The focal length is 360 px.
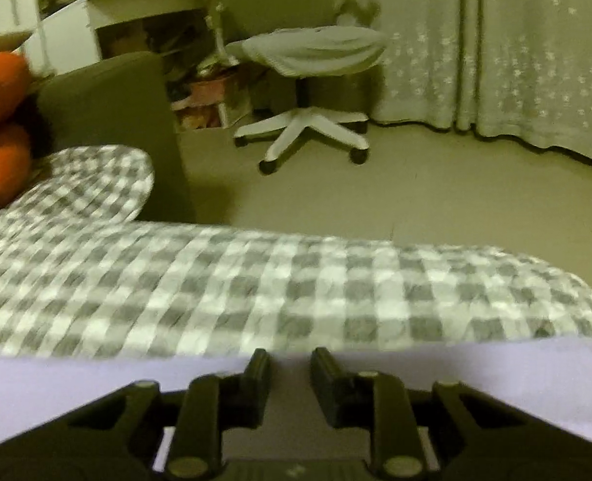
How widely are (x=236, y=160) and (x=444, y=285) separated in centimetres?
127.2

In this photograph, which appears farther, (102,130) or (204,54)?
(204,54)

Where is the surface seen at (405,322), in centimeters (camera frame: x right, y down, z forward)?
(5.6, 4.2, 17.8)

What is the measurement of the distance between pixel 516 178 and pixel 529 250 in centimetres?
45.9

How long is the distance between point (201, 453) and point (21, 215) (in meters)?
0.454

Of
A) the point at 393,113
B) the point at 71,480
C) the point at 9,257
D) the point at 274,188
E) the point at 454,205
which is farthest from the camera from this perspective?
the point at 393,113

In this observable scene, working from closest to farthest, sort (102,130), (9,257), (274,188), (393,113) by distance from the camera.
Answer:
(9,257) → (102,130) → (274,188) → (393,113)

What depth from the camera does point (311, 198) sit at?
1108 millimetres

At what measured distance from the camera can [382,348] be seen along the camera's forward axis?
16.6 cm

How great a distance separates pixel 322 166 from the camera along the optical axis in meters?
1.280

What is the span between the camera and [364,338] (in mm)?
173

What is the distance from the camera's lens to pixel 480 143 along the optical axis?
56.71 inches

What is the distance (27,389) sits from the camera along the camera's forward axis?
14.7 centimetres

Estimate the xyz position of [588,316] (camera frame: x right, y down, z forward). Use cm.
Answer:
(18.8, 4.3, 17.4)

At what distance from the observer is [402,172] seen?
121.7 cm

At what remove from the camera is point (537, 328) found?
0.163m

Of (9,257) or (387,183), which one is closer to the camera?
(9,257)

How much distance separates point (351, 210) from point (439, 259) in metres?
0.821

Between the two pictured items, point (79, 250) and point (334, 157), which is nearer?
point (79, 250)

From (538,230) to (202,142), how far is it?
55.05 inches

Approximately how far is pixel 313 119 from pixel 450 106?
628 millimetres

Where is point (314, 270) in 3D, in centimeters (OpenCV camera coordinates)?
(1.1, 1.9, 22.6)

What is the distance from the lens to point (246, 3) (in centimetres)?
114.9
